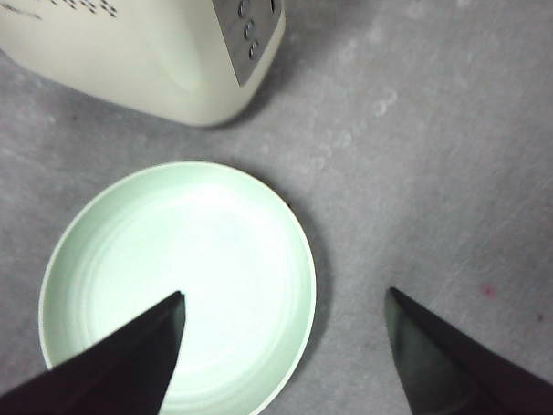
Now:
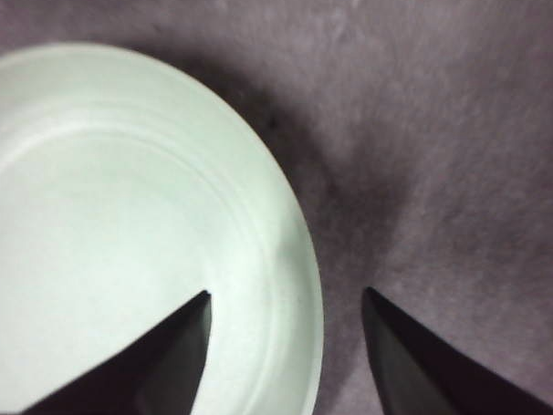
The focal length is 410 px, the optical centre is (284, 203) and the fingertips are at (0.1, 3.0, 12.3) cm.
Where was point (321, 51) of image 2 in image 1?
[313, 174]
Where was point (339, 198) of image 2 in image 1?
[321, 241]
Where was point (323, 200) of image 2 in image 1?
[314, 241]
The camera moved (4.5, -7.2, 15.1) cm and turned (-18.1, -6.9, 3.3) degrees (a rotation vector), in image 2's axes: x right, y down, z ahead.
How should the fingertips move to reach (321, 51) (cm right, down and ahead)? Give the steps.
In image 1: (313, 174)
Lens distortion: small
Without the rotation = (313, 174) rotated by (18.1, 6.9, -3.3) degrees = (362, 31)
Disparity in x = 362 - 321 = 41 px
Pixels from centre = 362 - 284 = 78 px
Depth = (focal length × move right - pixels from centre × move ahead) / disparity = (410 × 4.5 - 78 × 15.1) / 41 = (1845 - 1177.8) / 41 = 667.2 / 41 = 16.3 cm
Right of the camera = (x - centre x) × depth / focal length = (321 - 284) × 16.3 / 410 = 1.5 cm
Down from the camera = (y - centre y) × depth / focal length = (51 - 203) × 16.3 / 410 = -6.0 cm
From the fingertips = (right, down, depth) - fingertips = (1.5, -6.0, 16.3) - (0.1, 3.0, 12.3) = (1.4, -9.0, 4.0) cm
Between the fingers? no
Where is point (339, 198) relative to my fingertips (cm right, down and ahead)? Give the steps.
In image 1: (321, 241)
Lens distortion: small
Without the rotation = (321, 241) rotated by (18.1, 6.9, -3.3) degrees = (372, 105)
Disparity in y = 105 - 198 = -93 px
Pixels from centre = 105 - 203 = -98 px
Depth = (focal length × move down - pixels from centre × move ahead) / disparity = (410 × (-7.2) - (-98) × 15.1) / (-93) = (-2952 - (-1479.8)) / (-93) = -1472.2 / (-93) = 15.8 cm
Right of the camera = (x - centre x) × depth / focal length = (339 - 284) × 15.8 / 410 = 2.1 cm
Down from the camera = (y - centre y) × depth / focal length = (198 - 203) × 15.8 / 410 = -0.2 cm
From the fingertips = (right, down, depth) - fingertips = (2.1, -0.2, 15.8) - (0.1, 3.0, 12.3) = (2.0, -3.2, 3.5) cm
Between the fingers? no
